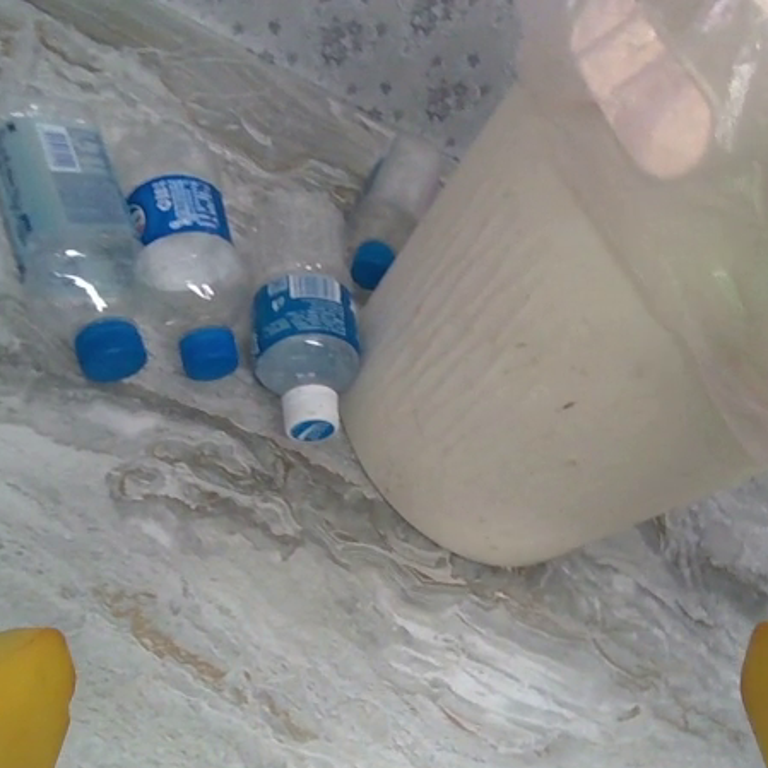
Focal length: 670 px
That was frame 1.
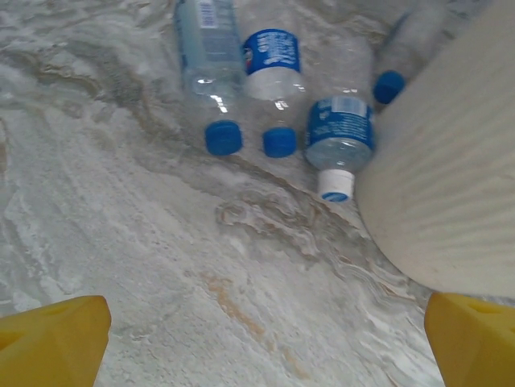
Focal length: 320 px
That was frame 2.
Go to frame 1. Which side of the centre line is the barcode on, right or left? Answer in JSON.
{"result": "left"}
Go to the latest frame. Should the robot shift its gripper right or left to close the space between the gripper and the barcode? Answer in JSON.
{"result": "right"}
